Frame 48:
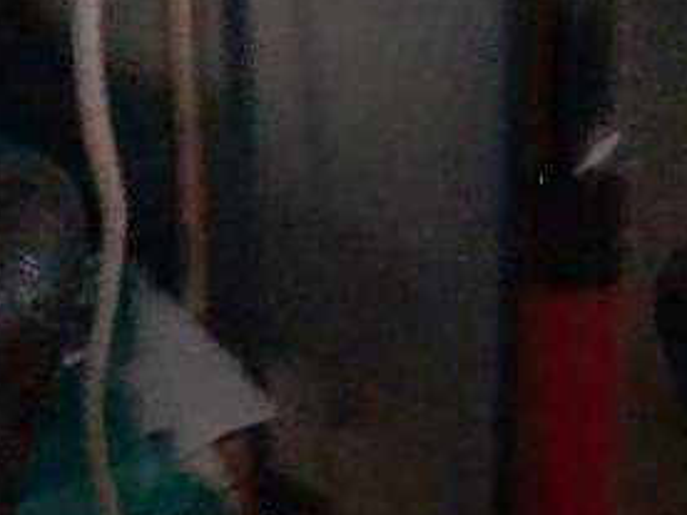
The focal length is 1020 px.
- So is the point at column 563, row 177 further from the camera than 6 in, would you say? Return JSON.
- {"answer": true}
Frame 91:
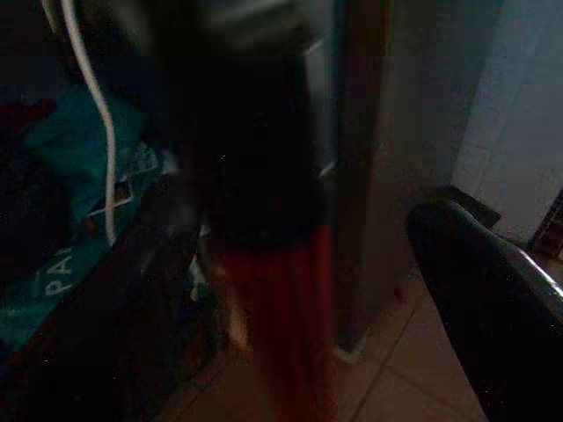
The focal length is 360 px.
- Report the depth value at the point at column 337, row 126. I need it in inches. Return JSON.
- {"answer_in": 16.4}
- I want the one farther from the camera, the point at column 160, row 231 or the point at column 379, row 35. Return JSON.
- {"answer": "point at column 379, row 35"}
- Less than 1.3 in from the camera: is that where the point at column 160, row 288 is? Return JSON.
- {"answer": false}
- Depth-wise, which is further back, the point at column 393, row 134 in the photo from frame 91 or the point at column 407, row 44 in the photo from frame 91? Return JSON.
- {"answer": "point at column 393, row 134 in the photo from frame 91"}
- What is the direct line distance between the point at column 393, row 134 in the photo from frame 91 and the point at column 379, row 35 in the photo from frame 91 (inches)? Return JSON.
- {"answer_in": 5.7}
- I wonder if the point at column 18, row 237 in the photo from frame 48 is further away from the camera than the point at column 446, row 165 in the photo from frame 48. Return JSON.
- {"answer": false}
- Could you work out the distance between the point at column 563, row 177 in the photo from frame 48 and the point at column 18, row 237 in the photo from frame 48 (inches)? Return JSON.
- {"answer_in": 6.4}
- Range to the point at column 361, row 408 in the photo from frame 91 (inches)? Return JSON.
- {"answer_in": 28.6}
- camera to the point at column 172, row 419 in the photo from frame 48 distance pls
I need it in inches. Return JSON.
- {"answer_in": 24.9}
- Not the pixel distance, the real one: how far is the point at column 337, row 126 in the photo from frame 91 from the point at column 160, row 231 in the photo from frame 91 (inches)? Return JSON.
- {"answer_in": 14.5}
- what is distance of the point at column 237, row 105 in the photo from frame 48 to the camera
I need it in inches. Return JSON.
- {"answer_in": 28.3}
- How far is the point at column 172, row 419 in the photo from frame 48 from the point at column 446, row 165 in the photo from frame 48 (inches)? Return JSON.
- {"answer_in": 9.2}
